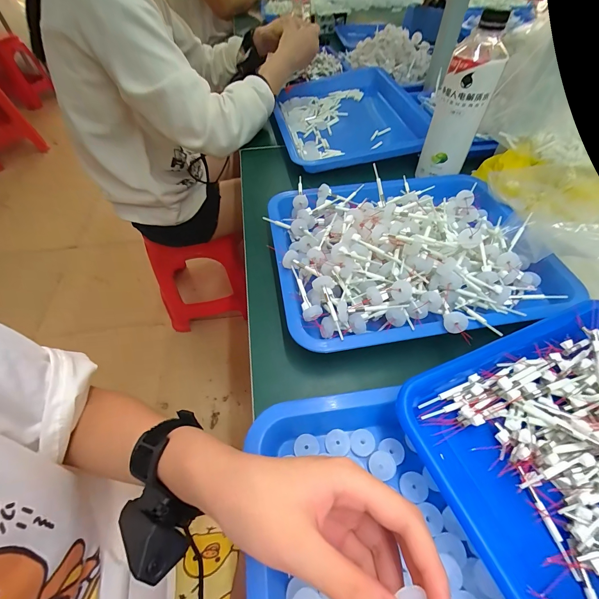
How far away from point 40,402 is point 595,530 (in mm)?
413

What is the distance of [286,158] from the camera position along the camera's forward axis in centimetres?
58.8

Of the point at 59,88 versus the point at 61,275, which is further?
the point at 61,275

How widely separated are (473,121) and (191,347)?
113.0 cm

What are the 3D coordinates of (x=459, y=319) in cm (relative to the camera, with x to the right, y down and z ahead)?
(15.3, 1.9, 29.1)

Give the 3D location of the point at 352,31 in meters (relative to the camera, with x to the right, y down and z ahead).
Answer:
(0.214, -1.081, 1.210)

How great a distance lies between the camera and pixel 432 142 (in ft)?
1.501

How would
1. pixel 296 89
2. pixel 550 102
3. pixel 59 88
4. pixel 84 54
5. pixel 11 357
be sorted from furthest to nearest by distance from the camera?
pixel 296 89 > pixel 59 88 > pixel 84 54 > pixel 550 102 > pixel 11 357

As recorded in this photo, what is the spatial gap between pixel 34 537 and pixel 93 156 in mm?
657

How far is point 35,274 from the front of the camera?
1461 millimetres

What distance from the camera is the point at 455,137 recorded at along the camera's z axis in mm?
433

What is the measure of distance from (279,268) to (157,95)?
0.373 metres

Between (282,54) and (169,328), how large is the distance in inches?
39.79

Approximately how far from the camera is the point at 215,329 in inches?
49.11

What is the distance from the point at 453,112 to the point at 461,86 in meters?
0.030

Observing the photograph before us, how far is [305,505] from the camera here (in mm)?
170

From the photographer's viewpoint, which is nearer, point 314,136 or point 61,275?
point 314,136

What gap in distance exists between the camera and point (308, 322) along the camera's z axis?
32.0 cm

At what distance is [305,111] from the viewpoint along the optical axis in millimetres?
670

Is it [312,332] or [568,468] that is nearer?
[568,468]

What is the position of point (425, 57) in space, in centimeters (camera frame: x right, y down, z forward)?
(29.9, -57.3, 71.0)

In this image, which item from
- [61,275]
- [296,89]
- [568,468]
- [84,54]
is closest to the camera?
[568,468]

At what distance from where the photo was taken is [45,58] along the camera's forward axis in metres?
0.519
